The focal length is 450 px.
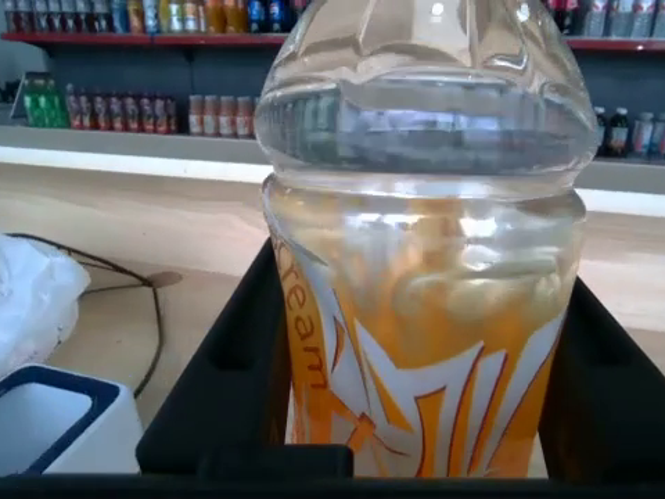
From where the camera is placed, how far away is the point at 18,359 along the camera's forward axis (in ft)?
1.336

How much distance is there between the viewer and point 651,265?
16.91 inches

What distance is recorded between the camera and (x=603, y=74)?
1.575 m

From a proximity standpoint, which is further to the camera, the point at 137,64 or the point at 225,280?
the point at 137,64

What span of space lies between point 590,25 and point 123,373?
1.719m

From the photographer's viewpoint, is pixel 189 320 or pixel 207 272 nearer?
pixel 189 320

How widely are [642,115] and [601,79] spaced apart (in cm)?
20.2

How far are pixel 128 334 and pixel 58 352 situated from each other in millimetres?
63

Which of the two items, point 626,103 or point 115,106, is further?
point 115,106

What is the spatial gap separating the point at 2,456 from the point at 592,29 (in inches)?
71.70

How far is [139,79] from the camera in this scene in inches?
80.66

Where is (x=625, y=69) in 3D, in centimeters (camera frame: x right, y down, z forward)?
(105.4, -64.6, 154.6)

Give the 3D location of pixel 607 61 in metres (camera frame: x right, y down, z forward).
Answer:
(0.992, -0.677, 1.556)

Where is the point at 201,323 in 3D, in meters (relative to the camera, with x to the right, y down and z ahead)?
(-0.144, 0.083, 0.529)

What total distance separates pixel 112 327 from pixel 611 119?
168.2cm

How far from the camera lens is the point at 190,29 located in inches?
72.05

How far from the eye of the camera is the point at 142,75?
6.686 feet

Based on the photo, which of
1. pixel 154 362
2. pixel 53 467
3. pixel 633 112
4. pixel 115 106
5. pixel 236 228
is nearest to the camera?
pixel 53 467

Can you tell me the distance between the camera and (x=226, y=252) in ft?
2.066

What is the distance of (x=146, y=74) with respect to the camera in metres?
2.033

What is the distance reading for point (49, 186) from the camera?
0.697 metres

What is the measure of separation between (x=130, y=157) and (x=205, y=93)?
1.698 metres

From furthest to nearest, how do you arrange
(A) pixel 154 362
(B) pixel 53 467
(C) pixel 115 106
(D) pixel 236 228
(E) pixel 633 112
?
(C) pixel 115 106
(E) pixel 633 112
(D) pixel 236 228
(A) pixel 154 362
(B) pixel 53 467
